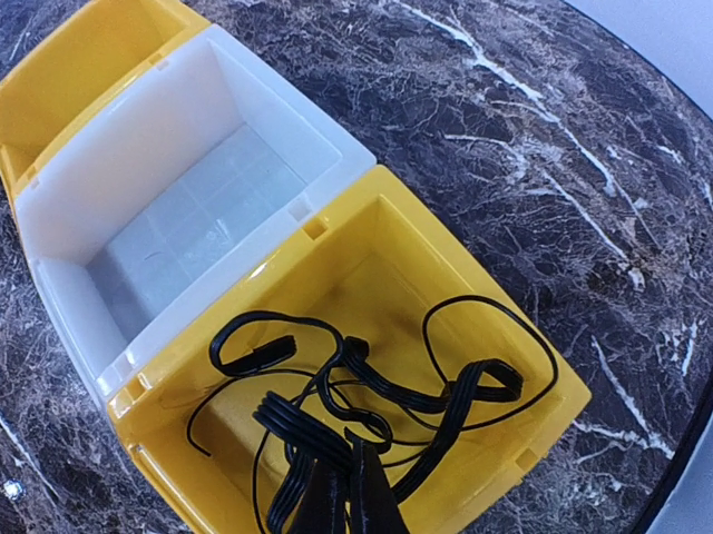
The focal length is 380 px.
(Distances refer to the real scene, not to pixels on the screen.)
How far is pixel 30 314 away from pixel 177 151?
0.543 feet

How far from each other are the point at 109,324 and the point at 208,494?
11.4 centimetres

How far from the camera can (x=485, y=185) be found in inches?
8.60

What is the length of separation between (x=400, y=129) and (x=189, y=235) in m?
0.145

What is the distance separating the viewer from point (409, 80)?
0.238m

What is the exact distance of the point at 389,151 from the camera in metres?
0.226

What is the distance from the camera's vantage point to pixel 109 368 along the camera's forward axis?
0.123m

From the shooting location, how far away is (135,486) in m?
0.183

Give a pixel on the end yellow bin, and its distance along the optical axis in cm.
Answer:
(560, 386), 11.6 cm

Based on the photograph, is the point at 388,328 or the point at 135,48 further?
the point at 135,48

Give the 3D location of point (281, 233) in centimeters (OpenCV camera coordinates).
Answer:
(-2.3, -1.2, 13.3)

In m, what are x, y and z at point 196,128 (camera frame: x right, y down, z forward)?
(-0.087, -0.081, 0.201)

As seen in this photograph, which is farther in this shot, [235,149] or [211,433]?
[235,149]

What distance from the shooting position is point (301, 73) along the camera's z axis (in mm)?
243

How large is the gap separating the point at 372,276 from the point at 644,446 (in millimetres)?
213

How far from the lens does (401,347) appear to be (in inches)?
7.71

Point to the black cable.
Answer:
[490,381]

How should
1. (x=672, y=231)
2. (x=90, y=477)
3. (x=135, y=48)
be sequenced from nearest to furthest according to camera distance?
(x=90, y=477), (x=672, y=231), (x=135, y=48)

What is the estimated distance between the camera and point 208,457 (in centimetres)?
18.1
